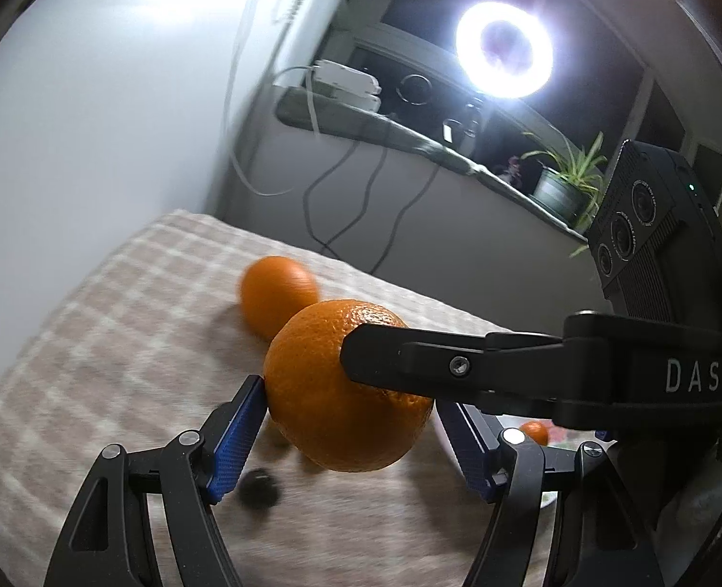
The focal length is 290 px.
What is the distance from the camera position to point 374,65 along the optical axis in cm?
102.4

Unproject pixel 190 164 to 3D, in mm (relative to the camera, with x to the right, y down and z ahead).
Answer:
(-252, -196, 352)

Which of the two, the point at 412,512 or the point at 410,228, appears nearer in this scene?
the point at 412,512

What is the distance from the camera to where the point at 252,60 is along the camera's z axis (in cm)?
35.6

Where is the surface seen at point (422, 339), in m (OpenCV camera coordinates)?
(0.017, 0.013, 0.080)

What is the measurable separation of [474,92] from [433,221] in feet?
1.268

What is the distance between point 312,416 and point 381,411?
0.023 metres

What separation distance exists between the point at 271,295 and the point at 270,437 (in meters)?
0.101

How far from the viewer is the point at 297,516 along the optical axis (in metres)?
0.130

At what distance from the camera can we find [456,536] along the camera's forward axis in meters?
0.144

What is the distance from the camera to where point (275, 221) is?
0.602 m

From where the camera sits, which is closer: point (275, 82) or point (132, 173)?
point (132, 173)

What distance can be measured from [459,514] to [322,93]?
27.53 inches

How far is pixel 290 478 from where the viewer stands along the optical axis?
0.485 ft

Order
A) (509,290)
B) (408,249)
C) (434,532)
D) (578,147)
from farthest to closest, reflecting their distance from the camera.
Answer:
(578,147), (509,290), (408,249), (434,532)

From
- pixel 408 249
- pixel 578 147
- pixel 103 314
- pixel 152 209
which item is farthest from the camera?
pixel 578 147

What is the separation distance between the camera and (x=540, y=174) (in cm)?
114.1

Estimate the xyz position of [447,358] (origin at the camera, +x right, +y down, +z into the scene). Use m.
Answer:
(0.021, 0.016, 0.067)

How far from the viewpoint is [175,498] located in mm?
44

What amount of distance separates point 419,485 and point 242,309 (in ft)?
0.628

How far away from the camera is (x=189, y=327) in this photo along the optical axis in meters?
0.204

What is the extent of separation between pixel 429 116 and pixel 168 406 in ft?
4.678

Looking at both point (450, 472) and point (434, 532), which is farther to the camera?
point (450, 472)
